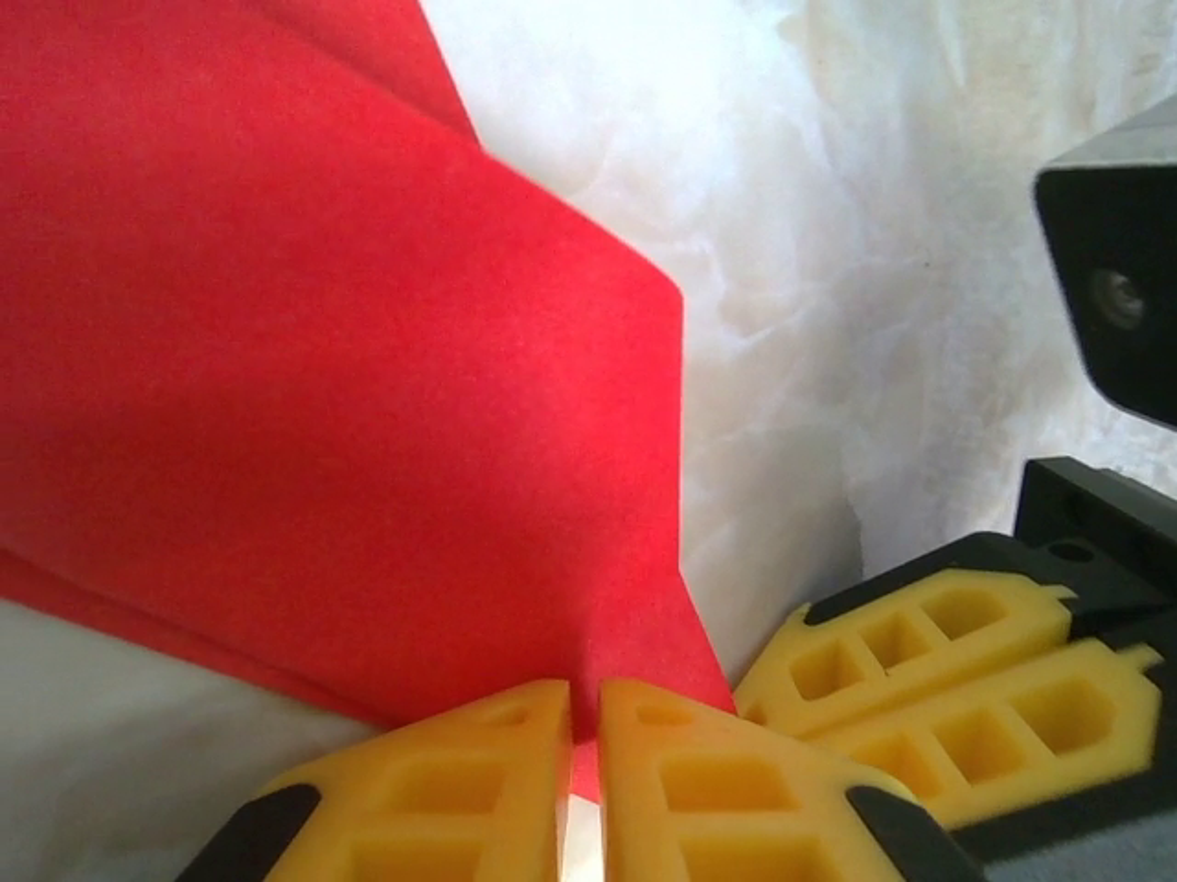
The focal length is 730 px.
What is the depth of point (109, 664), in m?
0.061
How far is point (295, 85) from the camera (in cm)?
6.1
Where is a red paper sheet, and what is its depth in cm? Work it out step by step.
Location: (341, 440)
Opposite edges: (365, 78), (365, 715)
Apparent size = 715 − 78 = 637 px
Actual size ≈ 6.2 cm
Depth = focal length × actual size / apparent size = 730 × 6.2 / 637 = 7.1 cm
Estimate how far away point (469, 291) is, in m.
0.074
